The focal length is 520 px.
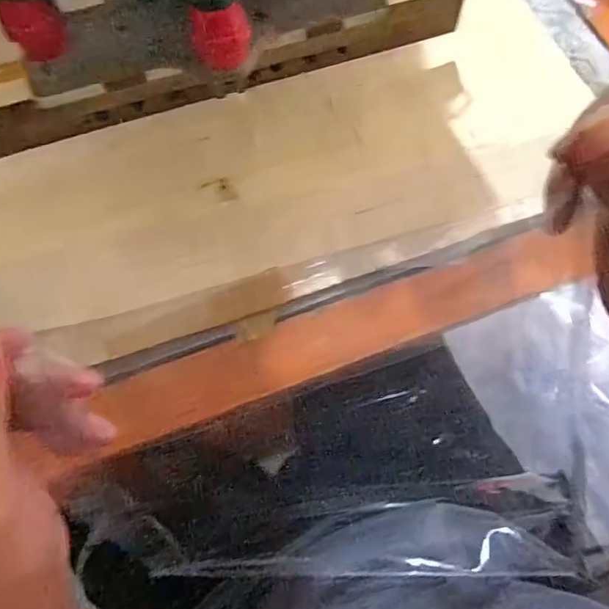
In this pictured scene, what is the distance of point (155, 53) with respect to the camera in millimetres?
363

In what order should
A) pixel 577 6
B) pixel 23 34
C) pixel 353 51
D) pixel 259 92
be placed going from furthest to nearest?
pixel 577 6 > pixel 259 92 > pixel 353 51 > pixel 23 34

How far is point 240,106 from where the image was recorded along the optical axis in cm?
45.5

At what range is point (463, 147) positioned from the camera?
0.45 metres

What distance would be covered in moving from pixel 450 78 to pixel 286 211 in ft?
0.68

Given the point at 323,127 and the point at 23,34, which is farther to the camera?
the point at 323,127

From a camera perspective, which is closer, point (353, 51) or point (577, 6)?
point (353, 51)

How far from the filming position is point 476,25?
496 millimetres

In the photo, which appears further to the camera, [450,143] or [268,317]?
[450,143]

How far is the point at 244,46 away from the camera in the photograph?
0.34m

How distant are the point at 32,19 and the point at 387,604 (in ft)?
1.44

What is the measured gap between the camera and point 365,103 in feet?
1.55

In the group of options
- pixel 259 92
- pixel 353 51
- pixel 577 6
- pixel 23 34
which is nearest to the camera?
pixel 23 34

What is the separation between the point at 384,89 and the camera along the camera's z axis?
0.48 m

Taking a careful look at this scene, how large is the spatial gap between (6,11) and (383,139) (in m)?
0.29

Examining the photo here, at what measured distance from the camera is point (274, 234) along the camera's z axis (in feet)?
1.41

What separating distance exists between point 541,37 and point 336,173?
263 millimetres

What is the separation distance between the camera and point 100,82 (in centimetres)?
36.6

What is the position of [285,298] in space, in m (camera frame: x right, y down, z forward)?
(-0.015, -0.006, 0.406)

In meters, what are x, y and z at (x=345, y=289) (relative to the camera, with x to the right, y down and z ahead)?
(0.033, -0.013, 0.412)

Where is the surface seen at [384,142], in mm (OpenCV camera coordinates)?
(73, -147, 459)

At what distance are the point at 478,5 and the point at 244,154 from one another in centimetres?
29.6

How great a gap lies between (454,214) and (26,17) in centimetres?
33.4
